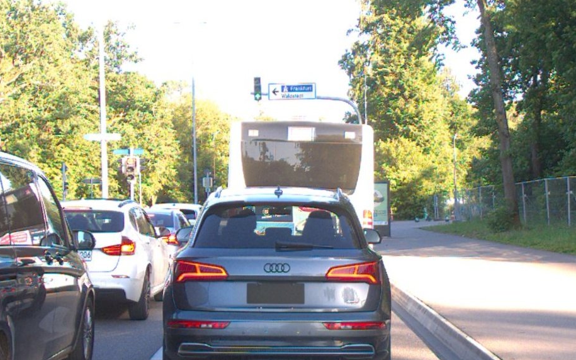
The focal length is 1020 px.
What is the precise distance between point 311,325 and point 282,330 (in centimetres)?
22

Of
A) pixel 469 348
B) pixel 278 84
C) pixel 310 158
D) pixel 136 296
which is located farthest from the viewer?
pixel 278 84

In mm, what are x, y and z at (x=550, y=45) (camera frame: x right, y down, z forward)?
(10257, -5004, 39642)

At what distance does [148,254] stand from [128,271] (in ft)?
1.97

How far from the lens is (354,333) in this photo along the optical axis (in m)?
7.60

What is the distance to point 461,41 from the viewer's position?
43.8 metres

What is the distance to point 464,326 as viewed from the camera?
1133 centimetres

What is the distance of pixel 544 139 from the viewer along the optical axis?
170 ft

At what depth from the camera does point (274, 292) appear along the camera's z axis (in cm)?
764

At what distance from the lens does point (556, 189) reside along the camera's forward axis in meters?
40.6

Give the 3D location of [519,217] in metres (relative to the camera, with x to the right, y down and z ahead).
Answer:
(10.52, 1.61, 45.88)

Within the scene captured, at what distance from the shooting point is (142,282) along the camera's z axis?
1313 centimetres

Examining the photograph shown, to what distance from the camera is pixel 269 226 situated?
7743 mm

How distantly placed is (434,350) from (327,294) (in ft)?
11.3

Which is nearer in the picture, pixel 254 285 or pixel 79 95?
pixel 254 285

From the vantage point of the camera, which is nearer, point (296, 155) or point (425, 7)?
point (296, 155)

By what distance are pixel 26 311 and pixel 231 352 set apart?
1.61 m

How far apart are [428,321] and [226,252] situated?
611 cm

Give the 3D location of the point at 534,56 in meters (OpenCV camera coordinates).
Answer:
(10.94, -5.21, 45.09)

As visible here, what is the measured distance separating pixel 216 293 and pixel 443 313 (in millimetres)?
5636

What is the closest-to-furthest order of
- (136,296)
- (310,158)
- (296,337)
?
(296,337), (136,296), (310,158)

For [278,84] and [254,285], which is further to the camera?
[278,84]

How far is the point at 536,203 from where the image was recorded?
149 feet
